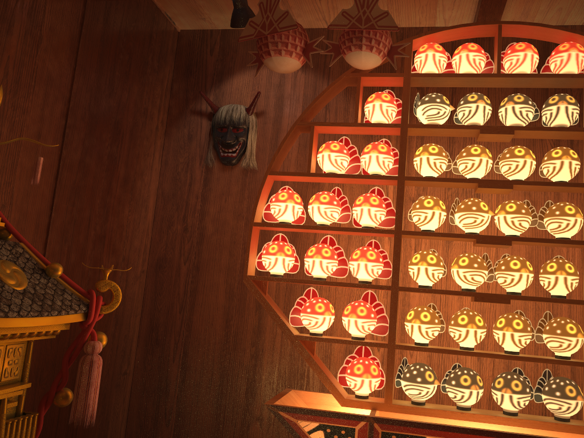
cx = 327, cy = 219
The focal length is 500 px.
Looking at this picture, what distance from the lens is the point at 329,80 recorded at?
282 centimetres

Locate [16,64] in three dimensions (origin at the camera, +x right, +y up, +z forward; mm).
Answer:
(-1126, 560, 1828)

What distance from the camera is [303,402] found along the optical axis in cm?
213

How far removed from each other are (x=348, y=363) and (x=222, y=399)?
3.01 ft

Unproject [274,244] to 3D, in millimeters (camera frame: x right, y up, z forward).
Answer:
(-217, -104, 2072)

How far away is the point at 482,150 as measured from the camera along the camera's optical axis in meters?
1.99

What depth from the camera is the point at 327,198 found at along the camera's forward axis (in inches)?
81.1

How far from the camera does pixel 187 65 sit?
2977 mm

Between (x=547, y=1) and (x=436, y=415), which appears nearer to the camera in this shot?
(x=436, y=415)

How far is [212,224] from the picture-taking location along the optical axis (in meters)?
2.79

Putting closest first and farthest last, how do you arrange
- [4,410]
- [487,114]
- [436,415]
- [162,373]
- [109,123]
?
[4,410] → [436,415] → [487,114] → [109,123] → [162,373]

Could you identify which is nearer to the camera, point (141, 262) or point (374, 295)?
point (374, 295)

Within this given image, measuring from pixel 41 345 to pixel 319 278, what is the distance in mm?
1142

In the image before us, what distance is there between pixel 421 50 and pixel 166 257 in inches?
67.9

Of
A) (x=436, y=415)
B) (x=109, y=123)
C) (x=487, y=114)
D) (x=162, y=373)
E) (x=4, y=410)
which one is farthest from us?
(x=162, y=373)

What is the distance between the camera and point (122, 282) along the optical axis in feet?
8.44

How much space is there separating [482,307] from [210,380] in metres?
1.45

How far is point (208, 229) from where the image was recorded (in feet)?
9.15

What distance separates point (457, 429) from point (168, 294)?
5.59ft

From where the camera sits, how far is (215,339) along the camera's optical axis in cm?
268

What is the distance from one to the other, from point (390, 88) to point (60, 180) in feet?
5.55

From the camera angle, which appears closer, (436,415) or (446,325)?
(436,415)

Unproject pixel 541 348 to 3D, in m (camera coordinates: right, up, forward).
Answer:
(1.03, -0.62, 2.42)
